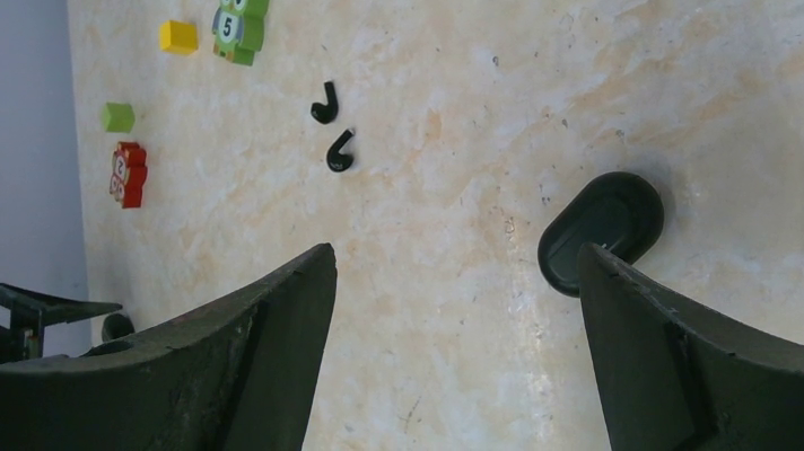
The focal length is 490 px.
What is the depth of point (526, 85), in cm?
26.4
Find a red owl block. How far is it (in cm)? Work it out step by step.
Position in the image: (129, 175)
Edge pixels: (126, 208), (131, 144)
Apparent span = sqrt((131 - 126)^2 + (208 - 144)^2) = 64 px
Real span ≈ 7.5 cm
Distance from the camera = focal length * real span / apparent span = 490 * 7.5 / 64 = 57.4 cm
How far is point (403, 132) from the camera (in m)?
0.32
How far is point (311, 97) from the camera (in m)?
0.38
